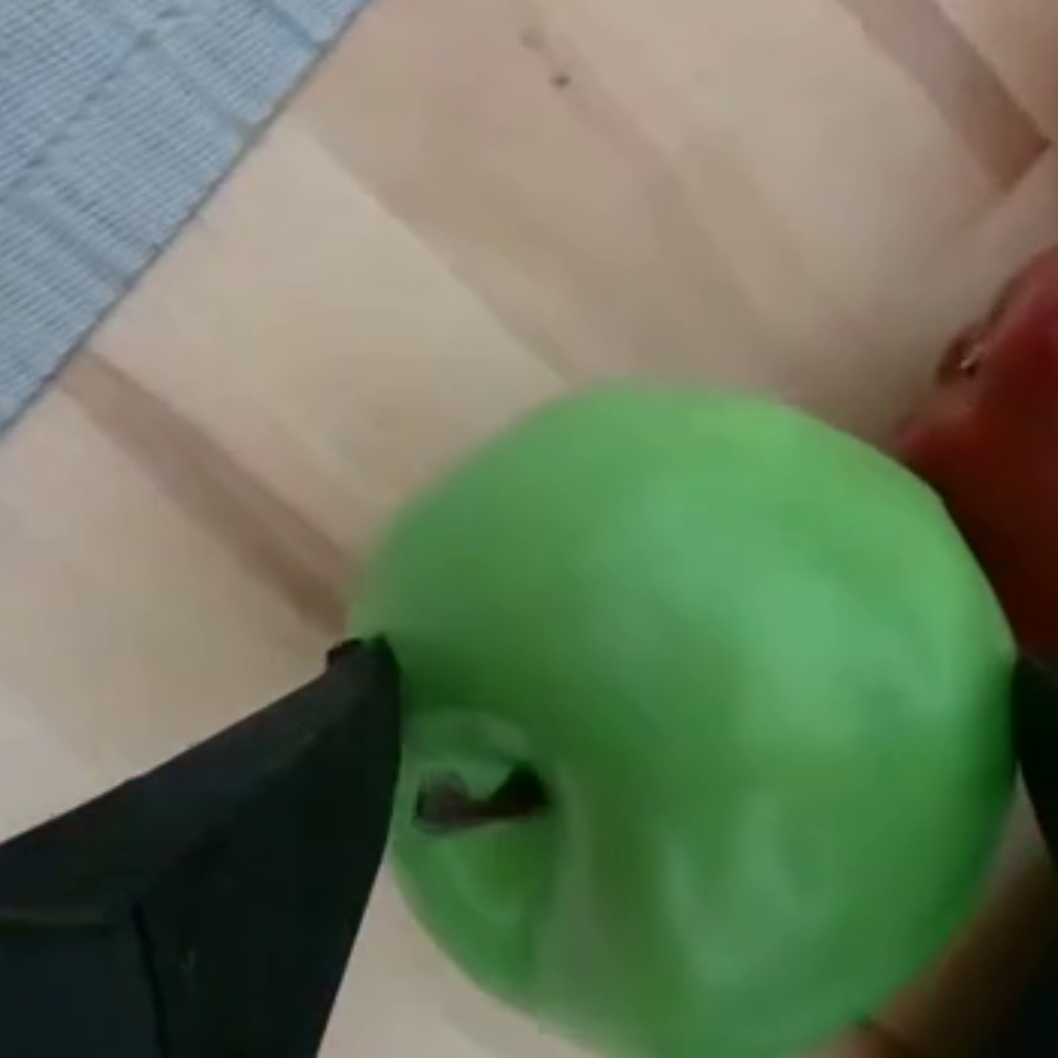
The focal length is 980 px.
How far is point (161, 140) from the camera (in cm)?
14.2
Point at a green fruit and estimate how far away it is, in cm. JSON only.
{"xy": [678, 603], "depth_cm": 9.3}
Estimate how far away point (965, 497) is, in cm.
13.5
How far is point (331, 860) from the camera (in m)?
0.09
